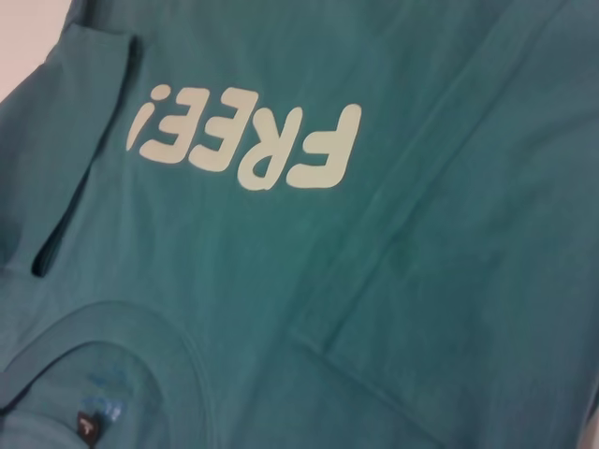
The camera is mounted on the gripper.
Input: Need depth of the point at (207, 121) from the camera.
(A) 9.3 inches
(B) 13.7 inches
(C) 29.9 inches
(D) 20.3 inches
Output: B
Input: Need depth of the point at (537, 398) from the camera.
(A) 7.7 inches
(B) 14.1 inches
Output: A
Input: Need depth of the point at (80, 384) from the camera.
(A) 37.1 inches
(B) 12.6 inches
(C) 21.6 inches
Output: B
Input: Need depth of the point at (325, 71) from the camera.
(A) 5.9 inches
(B) 12.2 inches
Output: B
Input: Need depth of the point at (522, 37) from the camera.
(A) 9.9 inches
(B) 46.8 inches
(C) 101.5 inches
(D) 21.6 inches
Output: A
Input: Need depth of the point at (455, 168) from the camera.
(A) 3.0 inches
(B) 9.7 inches
(C) 1.7 inches
(D) 5.4 inches
Output: B
Input: What depth would a depth sensor at the camera report for the point at (493, 286)?
(A) 4.6 inches
(B) 8.6 inches
Output: B
